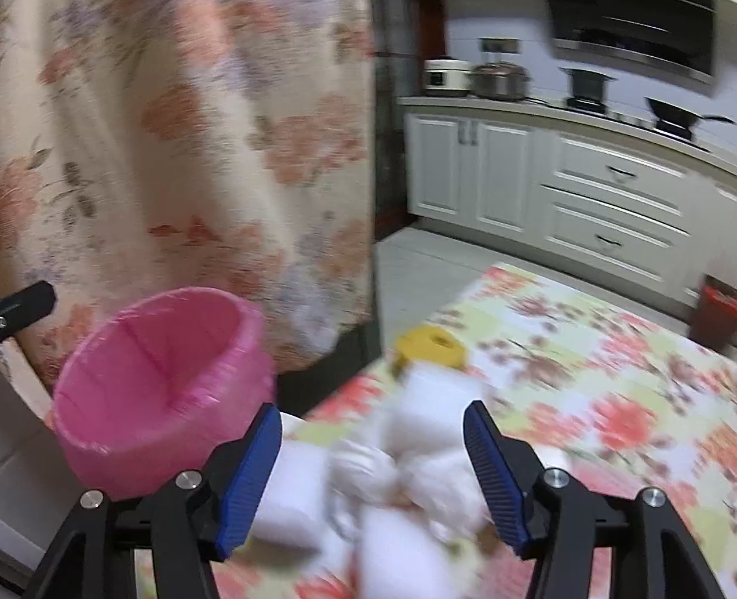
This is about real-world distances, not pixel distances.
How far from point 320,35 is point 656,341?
63.6 cm

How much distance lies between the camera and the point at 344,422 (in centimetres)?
30.7

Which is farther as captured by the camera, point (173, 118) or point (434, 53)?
point (434, 53)

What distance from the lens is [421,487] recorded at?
193 mm

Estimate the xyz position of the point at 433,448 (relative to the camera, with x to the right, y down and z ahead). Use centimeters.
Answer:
(4.4, 10.0, 22.4)

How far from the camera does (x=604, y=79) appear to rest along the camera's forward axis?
3.771ft

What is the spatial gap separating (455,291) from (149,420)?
1.349m

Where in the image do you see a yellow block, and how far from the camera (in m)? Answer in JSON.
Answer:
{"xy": [429, 345], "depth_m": 0.337}

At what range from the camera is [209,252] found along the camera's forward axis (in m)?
0.428

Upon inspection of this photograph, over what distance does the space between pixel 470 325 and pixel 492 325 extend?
27 mm

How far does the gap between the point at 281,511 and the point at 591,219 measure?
1.638m

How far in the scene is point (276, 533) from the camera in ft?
0.614

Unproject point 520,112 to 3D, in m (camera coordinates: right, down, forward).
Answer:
(0.670, -0.844, 1.341)

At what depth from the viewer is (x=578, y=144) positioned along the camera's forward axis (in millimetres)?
1230

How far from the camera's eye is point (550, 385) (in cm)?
31.5

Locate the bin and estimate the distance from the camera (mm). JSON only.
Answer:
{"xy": [142, 449], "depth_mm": 204}

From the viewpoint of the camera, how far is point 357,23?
475 millimetres

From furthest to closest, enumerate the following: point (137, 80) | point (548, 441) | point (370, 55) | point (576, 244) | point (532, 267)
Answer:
point (532, 267) > point (576, 244) > point (370, 55) > point (137, 80) > point (548, 441)

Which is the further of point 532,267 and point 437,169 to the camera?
point 437,169

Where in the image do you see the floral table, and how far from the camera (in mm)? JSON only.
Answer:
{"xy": [635, 402], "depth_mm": 275}
